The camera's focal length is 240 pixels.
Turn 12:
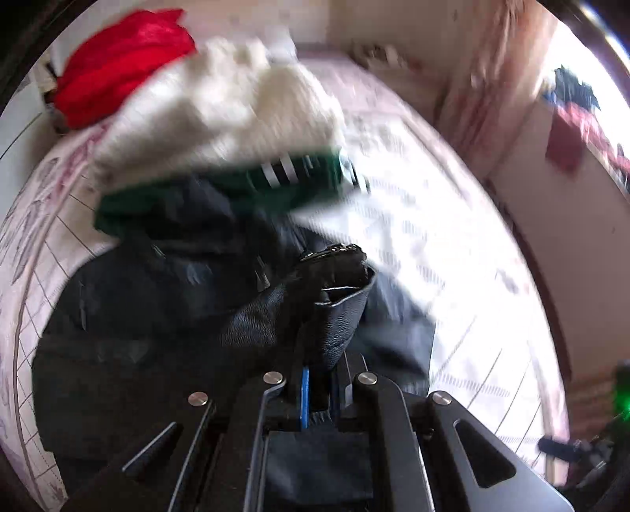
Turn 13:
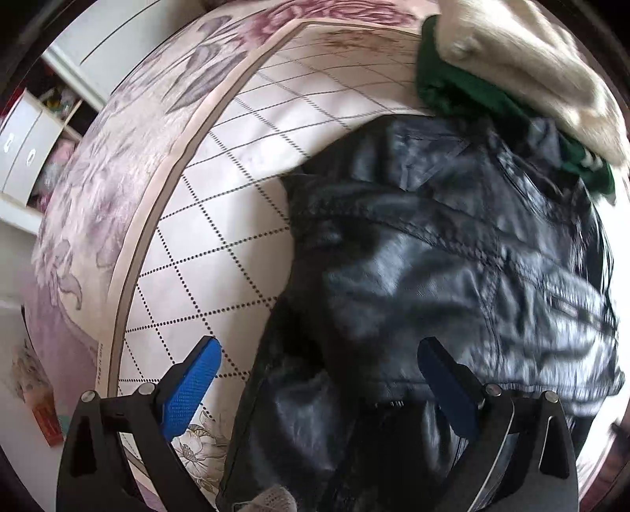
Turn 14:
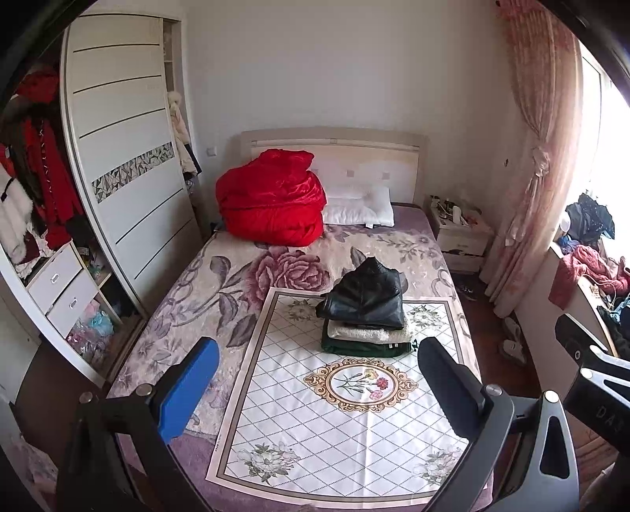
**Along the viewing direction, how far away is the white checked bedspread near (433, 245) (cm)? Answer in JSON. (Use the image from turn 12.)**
{"result_cm": 30.6}

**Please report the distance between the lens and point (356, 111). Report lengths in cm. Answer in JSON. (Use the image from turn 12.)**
{"result_cm": 51.8}

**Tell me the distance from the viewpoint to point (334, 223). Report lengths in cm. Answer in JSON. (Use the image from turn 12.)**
{"result_cm": 30.6}

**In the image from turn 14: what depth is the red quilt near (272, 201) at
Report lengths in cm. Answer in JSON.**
{"result_cm": 126.1}

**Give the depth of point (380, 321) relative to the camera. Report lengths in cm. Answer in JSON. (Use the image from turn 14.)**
{"result_cm": 78.4}

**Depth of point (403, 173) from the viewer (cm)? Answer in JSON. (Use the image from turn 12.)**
{"result_cm": 38.4}

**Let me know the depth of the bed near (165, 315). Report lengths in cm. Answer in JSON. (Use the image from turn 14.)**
{"result_cm": 98.8}

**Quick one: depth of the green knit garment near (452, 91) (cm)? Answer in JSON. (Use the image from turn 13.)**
{"result_cm": 18.7}

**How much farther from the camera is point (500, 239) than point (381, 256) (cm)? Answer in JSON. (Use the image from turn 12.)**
{"result_cm": 4.6}

